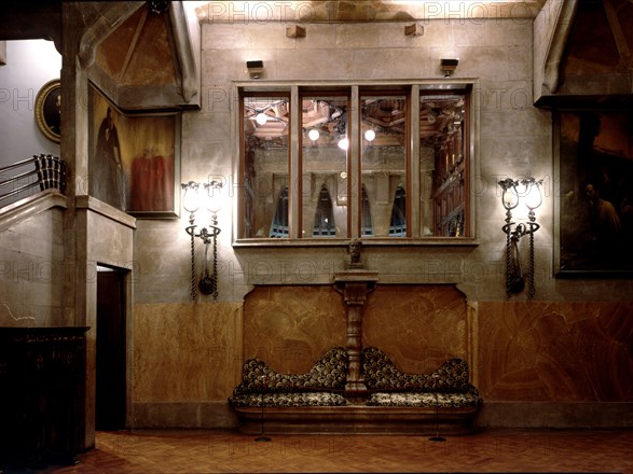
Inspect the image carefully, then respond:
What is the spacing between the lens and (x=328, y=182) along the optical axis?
921 centimetres

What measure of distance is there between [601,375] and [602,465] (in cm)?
254

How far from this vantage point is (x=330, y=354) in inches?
348

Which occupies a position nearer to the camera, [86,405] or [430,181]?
[86,405]

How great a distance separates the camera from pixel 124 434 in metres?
8.36

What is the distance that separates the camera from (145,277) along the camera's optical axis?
900 centimetres

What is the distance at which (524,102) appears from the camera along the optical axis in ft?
29.6

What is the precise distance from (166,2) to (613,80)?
6.30 meters

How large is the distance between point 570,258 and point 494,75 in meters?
2.87

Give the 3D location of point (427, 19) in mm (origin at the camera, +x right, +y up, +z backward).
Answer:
(1644, 3215, -9140)

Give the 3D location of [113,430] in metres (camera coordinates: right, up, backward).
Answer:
(-2.84, -2.71, -8.64)

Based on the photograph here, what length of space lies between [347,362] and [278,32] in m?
4.95

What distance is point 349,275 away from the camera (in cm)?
867

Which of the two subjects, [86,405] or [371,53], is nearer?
[86,405]

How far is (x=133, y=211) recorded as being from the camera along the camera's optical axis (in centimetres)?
904

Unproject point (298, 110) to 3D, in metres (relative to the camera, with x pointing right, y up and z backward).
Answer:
(-0.27, 1.89, -9.19)

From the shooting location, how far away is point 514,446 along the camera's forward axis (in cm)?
762

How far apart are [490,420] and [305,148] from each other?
474 centimetres

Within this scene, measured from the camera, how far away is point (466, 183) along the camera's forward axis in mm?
9080

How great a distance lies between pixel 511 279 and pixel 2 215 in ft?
21.3

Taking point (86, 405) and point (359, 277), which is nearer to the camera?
point (86, 405)
